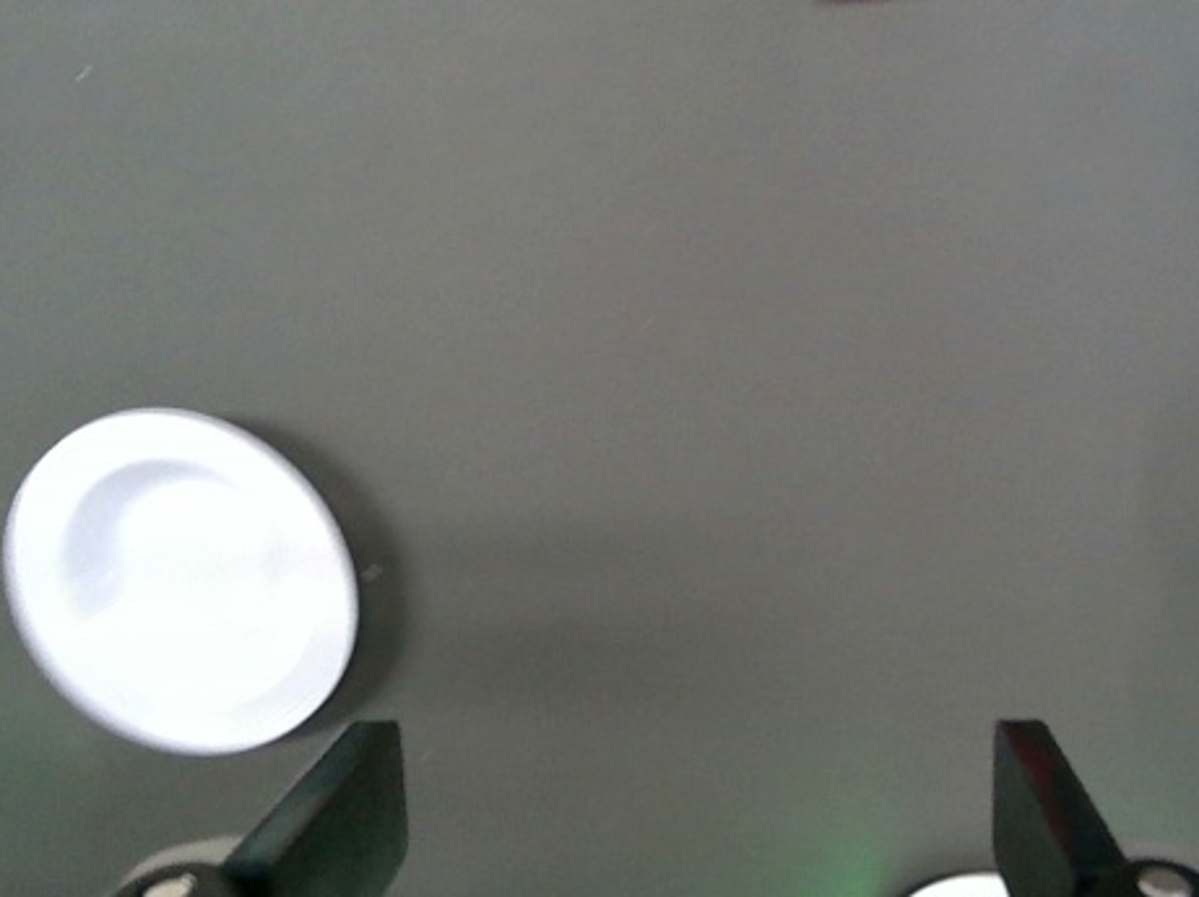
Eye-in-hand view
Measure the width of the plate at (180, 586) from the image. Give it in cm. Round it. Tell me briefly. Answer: I'd say 22 cm.
